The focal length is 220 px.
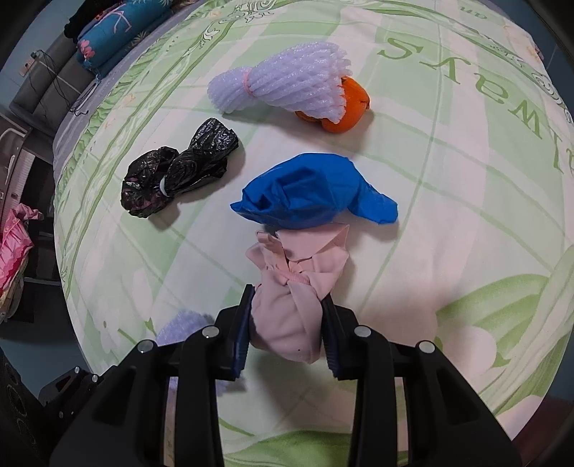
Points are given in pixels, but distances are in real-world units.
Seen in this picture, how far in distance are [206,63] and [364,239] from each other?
360 mm

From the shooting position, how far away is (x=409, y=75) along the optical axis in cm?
15.3

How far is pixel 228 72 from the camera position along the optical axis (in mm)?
160

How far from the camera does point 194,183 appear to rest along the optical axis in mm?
169

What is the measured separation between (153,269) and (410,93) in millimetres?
293

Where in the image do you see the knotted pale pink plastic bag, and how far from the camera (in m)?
(293, 294), 0.098 m

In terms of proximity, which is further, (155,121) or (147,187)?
(155,121)

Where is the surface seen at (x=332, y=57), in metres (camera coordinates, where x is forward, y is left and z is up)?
(0.097, -0.027, 0.103)

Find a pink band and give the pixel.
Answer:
(247,82)

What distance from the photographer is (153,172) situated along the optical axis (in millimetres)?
166

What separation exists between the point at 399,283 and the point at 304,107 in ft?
0.422

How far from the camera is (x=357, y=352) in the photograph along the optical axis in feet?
0.230

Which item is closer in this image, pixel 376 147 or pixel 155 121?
pixel 376 147

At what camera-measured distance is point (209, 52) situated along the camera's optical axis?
0.908 feet

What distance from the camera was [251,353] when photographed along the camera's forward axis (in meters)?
0.136

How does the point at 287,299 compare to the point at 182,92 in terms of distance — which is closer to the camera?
the point at 287,299

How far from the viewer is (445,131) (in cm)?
13.4

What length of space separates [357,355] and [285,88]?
150 mm

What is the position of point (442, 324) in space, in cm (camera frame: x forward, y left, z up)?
(10.7, -10.0, -5.8)
